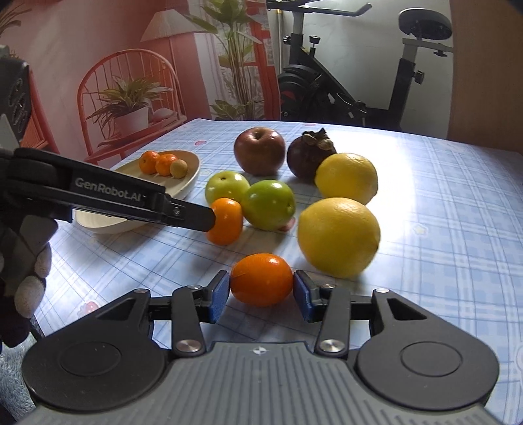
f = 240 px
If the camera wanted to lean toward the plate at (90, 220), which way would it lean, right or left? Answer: left
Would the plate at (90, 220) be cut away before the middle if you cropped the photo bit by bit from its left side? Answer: yes
